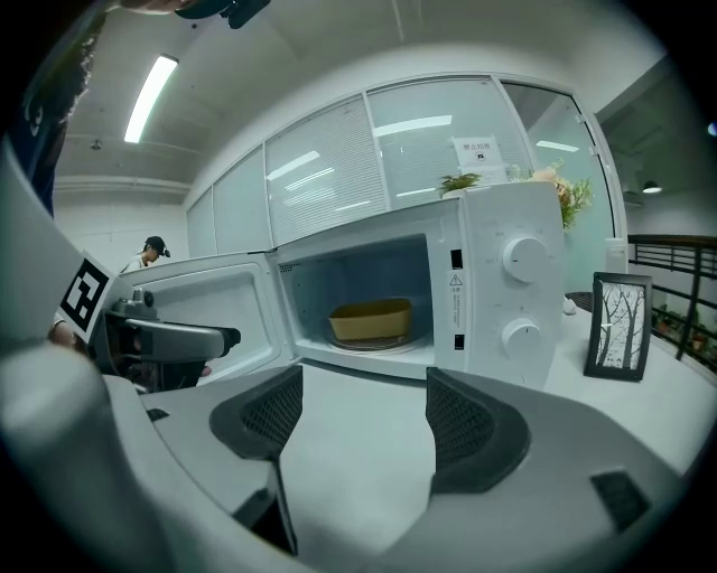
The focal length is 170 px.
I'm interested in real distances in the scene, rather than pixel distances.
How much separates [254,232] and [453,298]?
6.100 feet

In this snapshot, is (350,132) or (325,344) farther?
(350,132)

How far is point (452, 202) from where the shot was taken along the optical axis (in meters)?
0.163

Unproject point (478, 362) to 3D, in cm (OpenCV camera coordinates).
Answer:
(13.5, 8.6, 15.9)

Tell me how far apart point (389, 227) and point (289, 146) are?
1.751m

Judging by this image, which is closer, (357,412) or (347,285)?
(357,412)

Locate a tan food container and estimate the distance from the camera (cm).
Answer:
(372, 319), 30.2 cm

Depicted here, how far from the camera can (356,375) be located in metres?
0.288

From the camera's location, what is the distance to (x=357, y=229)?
0.223 m

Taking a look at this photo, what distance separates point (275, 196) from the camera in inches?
54.21

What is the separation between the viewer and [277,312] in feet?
1.060

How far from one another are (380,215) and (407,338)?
0.723 feet

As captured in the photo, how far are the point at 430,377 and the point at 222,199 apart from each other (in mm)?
2590

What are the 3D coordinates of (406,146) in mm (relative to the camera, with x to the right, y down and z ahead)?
(332, -1000, 979)

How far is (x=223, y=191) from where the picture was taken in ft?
5.270

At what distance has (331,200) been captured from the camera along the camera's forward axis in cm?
122.0

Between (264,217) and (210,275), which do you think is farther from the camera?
(264,217)

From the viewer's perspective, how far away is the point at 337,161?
1145mm
